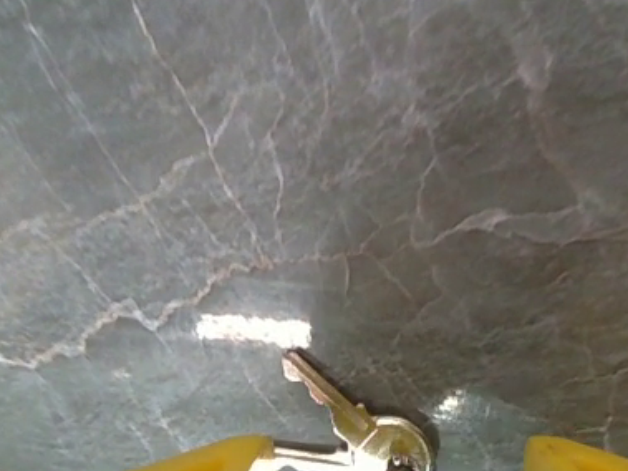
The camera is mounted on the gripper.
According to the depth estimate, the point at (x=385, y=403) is 10.6 centimetres from the camera.
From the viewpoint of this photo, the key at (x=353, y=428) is 10.8 centimetres away.
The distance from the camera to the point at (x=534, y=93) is 8.4 centimetres.
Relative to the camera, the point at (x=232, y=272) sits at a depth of 10.9 centimetres.
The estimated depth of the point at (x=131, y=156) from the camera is 11.0 centimetres.
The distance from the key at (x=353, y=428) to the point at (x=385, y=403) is 0.7 centimetres.
